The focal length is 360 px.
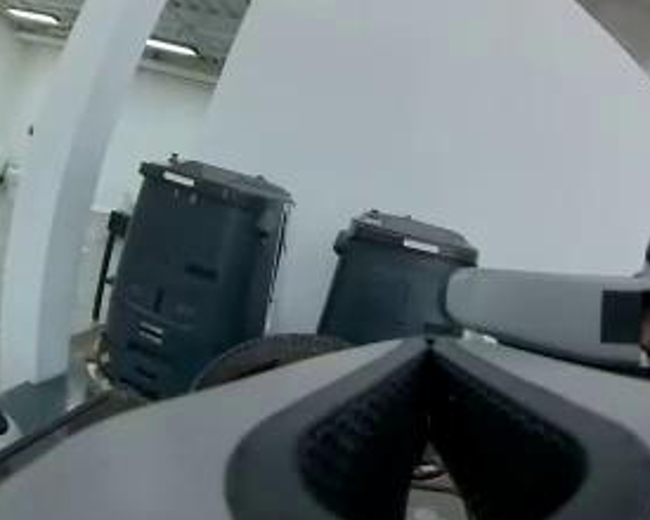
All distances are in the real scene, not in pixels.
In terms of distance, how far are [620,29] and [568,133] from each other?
609.7 centimetres

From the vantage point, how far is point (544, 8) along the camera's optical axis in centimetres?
174.4

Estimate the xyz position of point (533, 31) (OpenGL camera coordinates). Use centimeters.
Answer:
(135.4, 150.3, -177.5)

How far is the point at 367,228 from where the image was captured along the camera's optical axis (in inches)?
52.14

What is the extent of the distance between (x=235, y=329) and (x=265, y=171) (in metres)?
0.978

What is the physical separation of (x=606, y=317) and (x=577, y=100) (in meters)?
2.530

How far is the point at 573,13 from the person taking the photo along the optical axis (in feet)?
5.647

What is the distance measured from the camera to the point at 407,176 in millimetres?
1960

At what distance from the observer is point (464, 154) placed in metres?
1.913

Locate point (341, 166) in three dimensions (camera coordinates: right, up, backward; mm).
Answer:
(83, 525, -1993)

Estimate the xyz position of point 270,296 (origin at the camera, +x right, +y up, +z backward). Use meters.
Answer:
(-0.235, -0.160, -1.611)

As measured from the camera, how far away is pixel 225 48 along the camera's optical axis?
137.51 inches

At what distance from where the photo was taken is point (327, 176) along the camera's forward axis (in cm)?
200.7

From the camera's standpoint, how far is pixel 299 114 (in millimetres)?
1996

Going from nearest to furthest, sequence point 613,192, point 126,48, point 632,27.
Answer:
point 126,48 < point 613,192 < point 632,27

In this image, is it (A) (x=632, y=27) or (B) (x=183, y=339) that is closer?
(B) (x=183, y=339)

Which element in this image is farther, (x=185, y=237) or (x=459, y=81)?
(x=459, y=81)

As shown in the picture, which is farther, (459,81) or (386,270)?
(459,81)

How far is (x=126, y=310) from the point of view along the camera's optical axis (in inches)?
54.66

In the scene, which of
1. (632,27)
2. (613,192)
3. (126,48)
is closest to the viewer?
(126,48)

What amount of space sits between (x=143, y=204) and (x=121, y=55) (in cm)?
60.1

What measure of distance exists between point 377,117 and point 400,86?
9.73 inches

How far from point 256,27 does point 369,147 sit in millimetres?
1089
